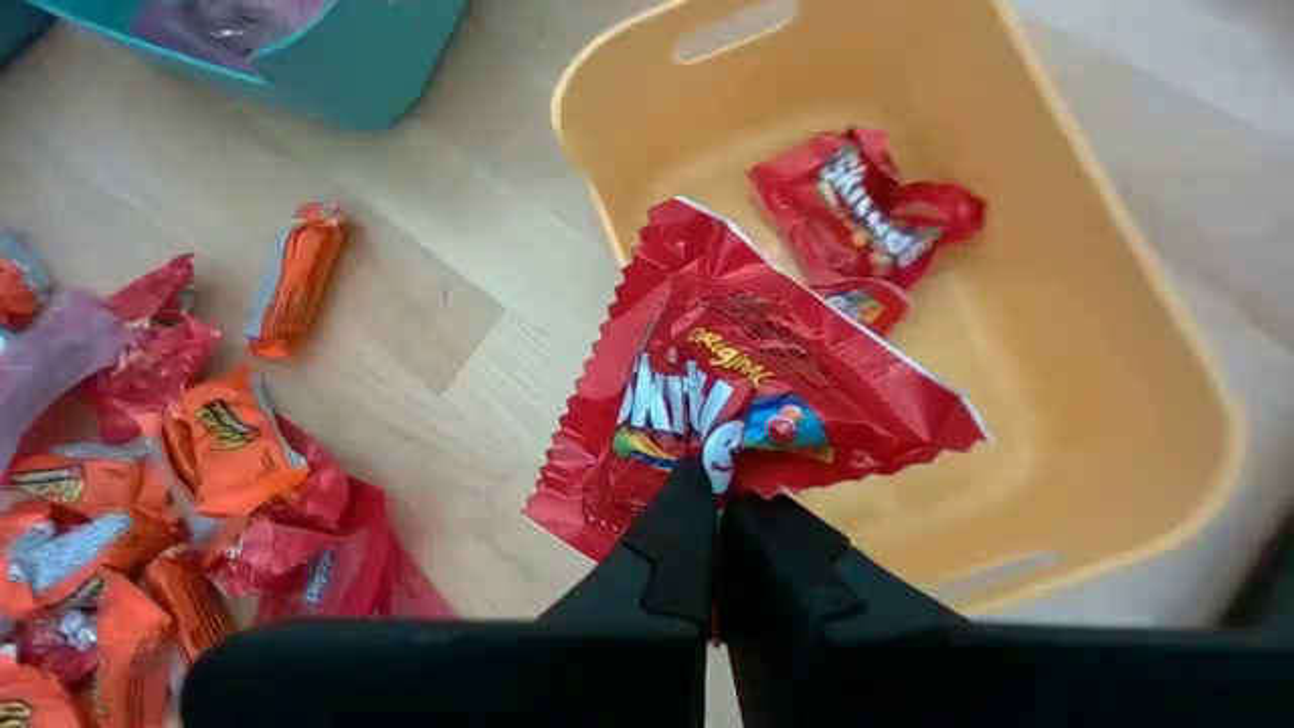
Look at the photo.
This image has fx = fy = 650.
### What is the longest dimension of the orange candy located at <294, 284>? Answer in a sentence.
Judging from the image, the orange candy located at <294, 284> is about 73 mm long.

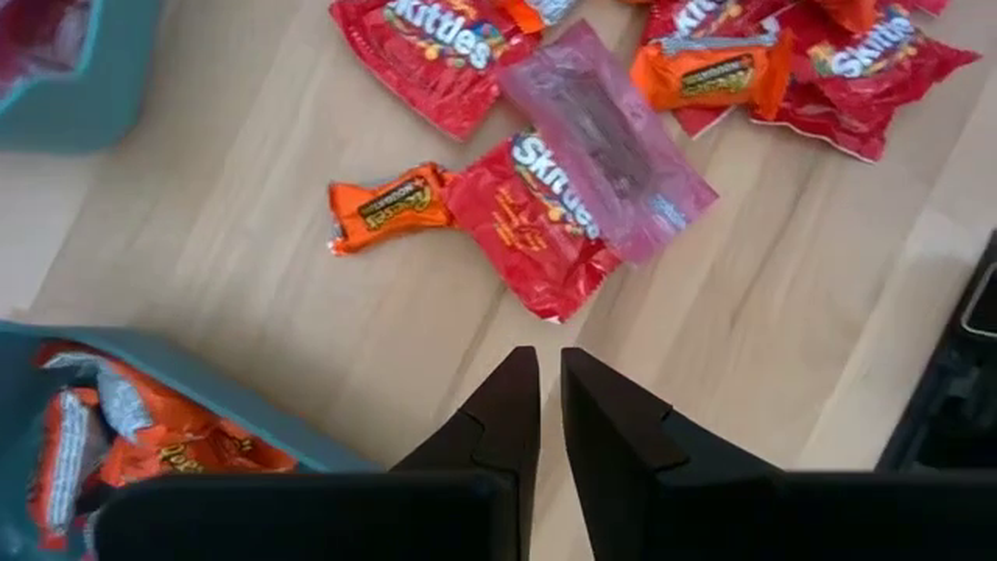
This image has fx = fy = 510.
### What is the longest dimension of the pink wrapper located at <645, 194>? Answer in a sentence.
Judging from the image, the pink wrapper located at <645, 194> is about 109 mm long.

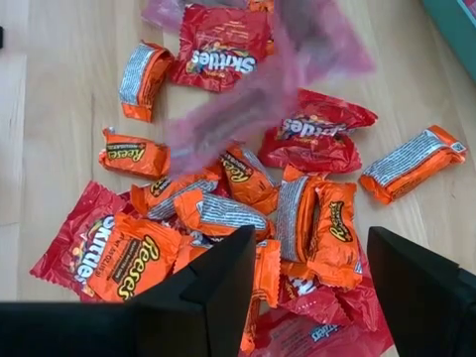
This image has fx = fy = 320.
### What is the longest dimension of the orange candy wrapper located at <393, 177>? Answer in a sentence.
Judging from the image, the orange candy wrapper located at <393, 177> is about 76 mm long.

